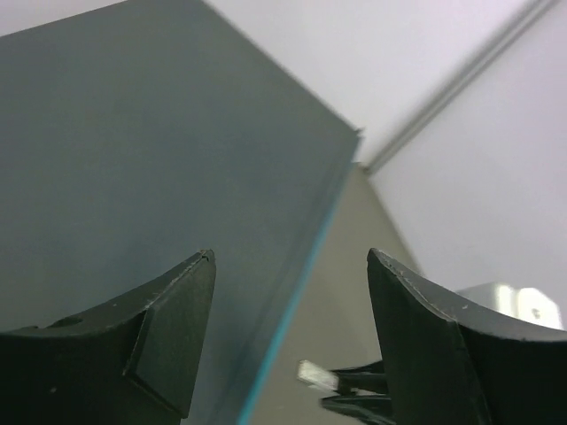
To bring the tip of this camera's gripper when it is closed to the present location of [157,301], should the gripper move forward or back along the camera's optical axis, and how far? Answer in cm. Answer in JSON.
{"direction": "back", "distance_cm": 6.0}

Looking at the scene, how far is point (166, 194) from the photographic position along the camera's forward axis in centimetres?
25.9

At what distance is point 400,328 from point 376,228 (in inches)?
31.94

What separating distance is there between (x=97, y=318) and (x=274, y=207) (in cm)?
23.8

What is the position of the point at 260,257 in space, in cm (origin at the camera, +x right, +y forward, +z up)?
(-2.2, 27.6, -3.5)

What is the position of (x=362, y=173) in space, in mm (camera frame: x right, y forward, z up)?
(218, 1009, 114)

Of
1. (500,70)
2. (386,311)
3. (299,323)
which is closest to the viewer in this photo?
(386,311)

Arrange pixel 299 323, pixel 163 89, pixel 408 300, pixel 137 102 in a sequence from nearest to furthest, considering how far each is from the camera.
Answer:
1. pixel 408 300
2. pixel 137 102
3. pixel 163 89
4. pixel 299 323

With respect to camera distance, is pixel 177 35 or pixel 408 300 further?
pixel 177 35

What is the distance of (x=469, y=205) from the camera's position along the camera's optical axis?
0.84 metres

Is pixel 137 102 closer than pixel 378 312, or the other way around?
pixel 378 312

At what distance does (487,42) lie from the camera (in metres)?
0.77

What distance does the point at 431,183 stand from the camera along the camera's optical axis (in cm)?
91.5

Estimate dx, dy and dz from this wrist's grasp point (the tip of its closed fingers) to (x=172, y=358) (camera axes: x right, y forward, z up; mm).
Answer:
(-34, -52, -22)

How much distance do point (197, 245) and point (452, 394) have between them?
8.14 inches

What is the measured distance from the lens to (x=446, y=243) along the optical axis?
2.899ft

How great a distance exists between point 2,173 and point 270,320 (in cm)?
19.4

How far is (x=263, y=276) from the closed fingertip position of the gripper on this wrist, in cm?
12.4

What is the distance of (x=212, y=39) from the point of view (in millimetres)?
388

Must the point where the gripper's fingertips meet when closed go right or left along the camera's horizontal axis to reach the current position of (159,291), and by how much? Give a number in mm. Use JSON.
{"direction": "left", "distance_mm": 37}

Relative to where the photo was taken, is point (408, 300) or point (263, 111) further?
point (263, 111)

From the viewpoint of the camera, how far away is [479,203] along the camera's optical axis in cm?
81.7

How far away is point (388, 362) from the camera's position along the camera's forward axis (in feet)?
0.38

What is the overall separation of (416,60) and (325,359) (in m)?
0.64

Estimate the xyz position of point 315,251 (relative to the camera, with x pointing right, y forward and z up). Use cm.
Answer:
(2.5, 31.3, -3.4)

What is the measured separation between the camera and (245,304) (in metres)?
0.25

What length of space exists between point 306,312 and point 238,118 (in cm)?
41.3
